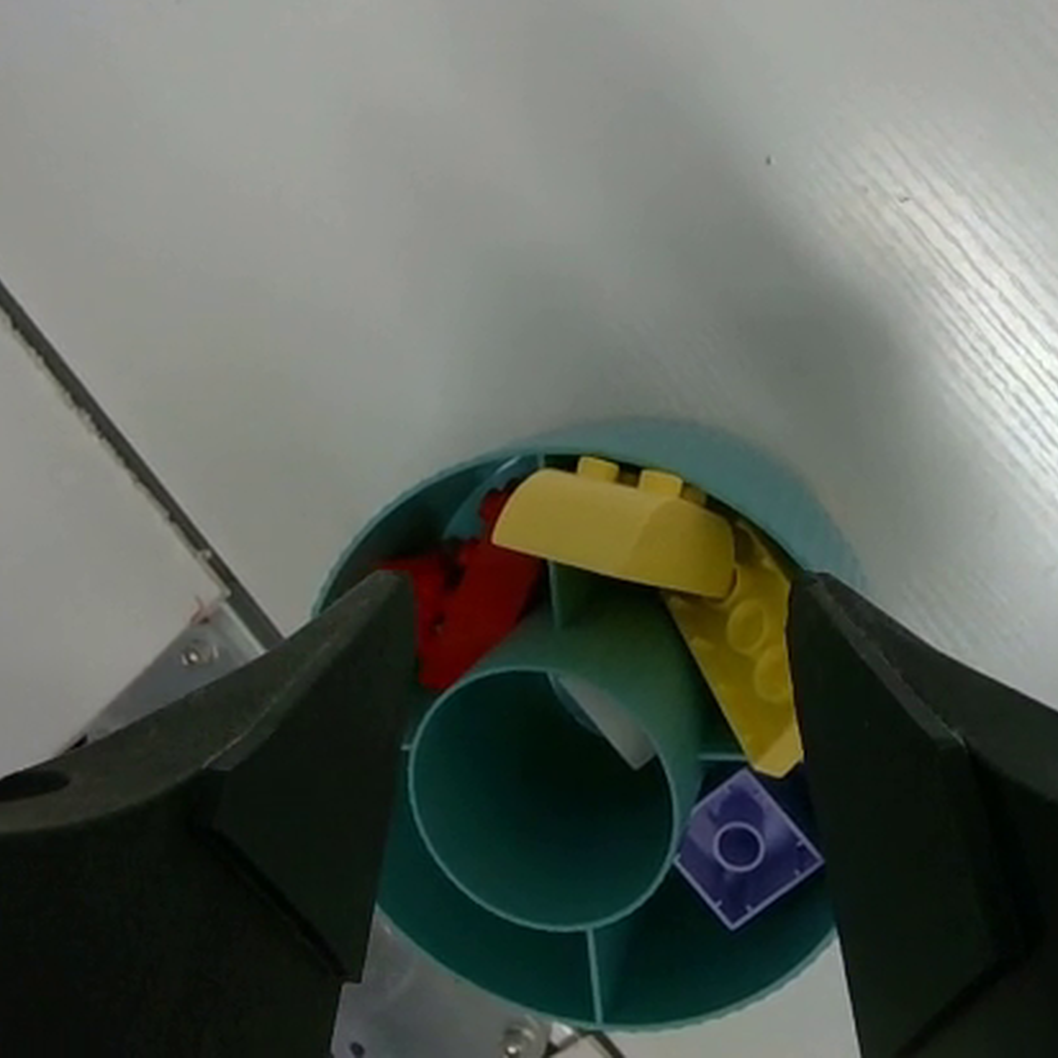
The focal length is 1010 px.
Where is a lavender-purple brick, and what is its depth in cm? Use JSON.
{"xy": [745, 846], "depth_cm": 25.9}
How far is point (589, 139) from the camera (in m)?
0.31
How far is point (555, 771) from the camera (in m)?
0.28
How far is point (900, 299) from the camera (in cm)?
29.8
